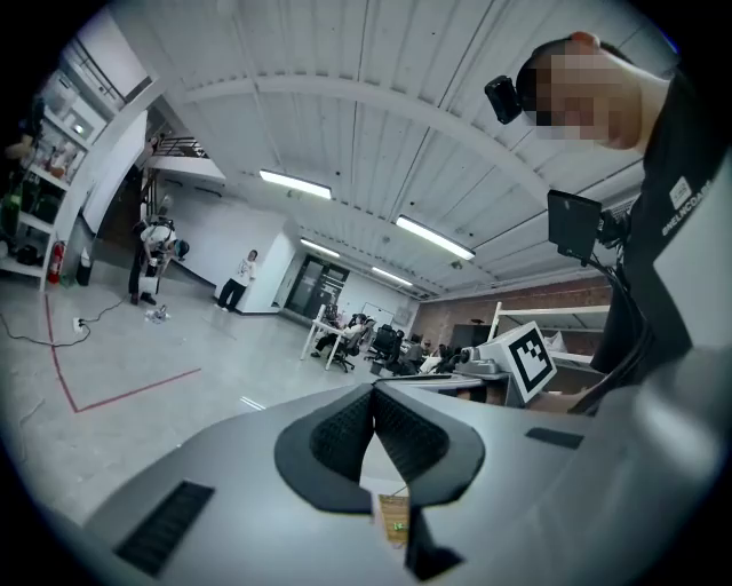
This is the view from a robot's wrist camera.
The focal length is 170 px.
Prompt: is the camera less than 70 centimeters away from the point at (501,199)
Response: No

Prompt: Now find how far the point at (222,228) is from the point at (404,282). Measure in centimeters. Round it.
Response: 503

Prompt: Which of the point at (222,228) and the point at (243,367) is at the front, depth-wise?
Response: point at (243,367)

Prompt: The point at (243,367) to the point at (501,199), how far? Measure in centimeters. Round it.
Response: 358

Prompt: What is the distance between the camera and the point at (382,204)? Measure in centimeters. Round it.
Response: 257

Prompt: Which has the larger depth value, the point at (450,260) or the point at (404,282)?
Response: point at (404,282)

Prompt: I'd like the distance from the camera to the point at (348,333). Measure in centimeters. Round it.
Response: 321

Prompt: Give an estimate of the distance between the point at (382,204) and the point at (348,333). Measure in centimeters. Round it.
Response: 236

